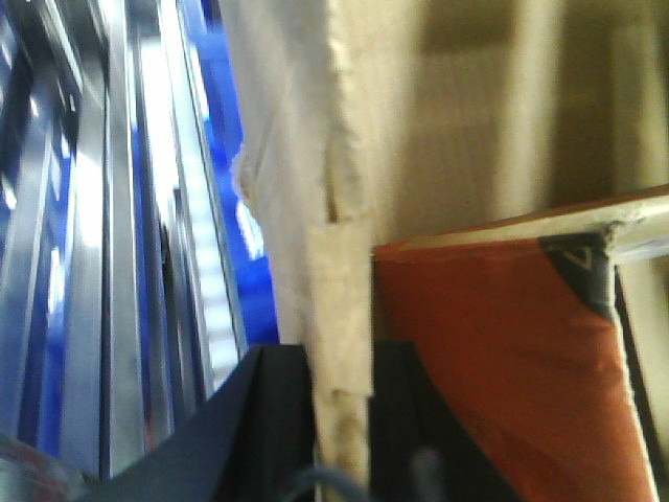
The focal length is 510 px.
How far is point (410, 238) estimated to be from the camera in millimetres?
252

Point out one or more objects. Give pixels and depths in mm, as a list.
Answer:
- red-and-white carton (502, 345): 136 mm
- box (345, 158): 75 mm

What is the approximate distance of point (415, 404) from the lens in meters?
0.081

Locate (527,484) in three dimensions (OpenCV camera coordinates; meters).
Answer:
(0.060, 0.075, 0.152)

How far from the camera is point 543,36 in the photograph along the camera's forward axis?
0.298 metres

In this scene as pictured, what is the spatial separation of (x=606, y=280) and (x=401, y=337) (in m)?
0.144

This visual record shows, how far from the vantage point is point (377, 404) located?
81mm

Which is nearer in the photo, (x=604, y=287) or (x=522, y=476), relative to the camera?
(x=604, y=287)

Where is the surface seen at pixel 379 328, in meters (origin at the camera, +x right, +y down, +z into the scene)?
(0.027, 0.047, 0.244)

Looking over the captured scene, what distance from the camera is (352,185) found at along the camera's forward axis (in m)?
0.075

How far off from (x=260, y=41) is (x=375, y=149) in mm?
153

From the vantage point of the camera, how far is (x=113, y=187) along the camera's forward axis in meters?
0.505

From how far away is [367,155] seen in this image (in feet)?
0.904

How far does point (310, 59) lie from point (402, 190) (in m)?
0.195

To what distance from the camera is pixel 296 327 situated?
111mm

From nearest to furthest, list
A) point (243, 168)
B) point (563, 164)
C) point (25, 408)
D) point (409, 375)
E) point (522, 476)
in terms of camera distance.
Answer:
point (409, 375) < point (522, 476) < point (243, 168) < point (563, 164) < point (25, 408)

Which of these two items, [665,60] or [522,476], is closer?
[522,476]

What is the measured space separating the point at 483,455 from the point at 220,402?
4.1cm
